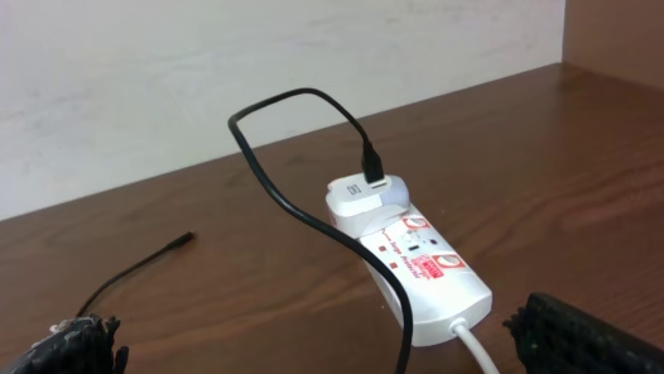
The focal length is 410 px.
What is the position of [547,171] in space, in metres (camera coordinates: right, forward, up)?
(0.216, 0.429, 0.016)

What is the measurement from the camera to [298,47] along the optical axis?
56.9 centimetres

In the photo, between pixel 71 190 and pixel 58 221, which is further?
pixel 71 190

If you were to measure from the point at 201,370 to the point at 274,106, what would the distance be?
40.2cm

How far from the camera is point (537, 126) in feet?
1.69

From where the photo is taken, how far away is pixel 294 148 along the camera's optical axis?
0.59m

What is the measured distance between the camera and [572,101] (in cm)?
55.4

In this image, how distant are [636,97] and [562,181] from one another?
219 millimetres

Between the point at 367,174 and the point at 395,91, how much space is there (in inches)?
12.54

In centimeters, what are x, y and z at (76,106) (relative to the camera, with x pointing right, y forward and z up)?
(-34.4, 52.5, 10.8)

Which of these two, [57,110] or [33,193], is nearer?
[57,110]

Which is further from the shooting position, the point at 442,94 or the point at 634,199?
the point at 442,94

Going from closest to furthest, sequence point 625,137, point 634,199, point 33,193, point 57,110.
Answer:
point 634,199, point 625,137, point 57,110, point 33,193

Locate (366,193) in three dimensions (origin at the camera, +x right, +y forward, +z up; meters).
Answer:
(0.028, 0.350, -0.006)

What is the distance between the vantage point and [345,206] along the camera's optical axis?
13.74 inches

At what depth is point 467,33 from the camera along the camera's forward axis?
624 millimetres

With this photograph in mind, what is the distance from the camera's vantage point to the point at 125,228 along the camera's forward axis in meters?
0.48

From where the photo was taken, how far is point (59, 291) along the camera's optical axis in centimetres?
39.3

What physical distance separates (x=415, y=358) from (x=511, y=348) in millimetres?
198

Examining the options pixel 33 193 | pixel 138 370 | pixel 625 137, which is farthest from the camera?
pixel 33 193

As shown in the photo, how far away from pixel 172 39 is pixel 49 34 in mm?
147

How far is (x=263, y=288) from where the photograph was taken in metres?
0.35

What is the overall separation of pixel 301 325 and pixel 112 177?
420mm
